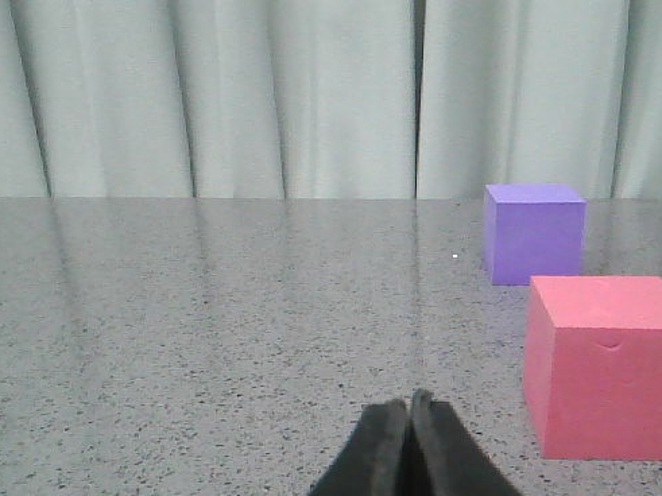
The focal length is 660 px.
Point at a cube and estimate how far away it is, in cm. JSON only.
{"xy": [616, 344], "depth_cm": 25.5}
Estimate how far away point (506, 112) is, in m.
0.714
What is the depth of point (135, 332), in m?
0.397
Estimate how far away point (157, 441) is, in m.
0.290
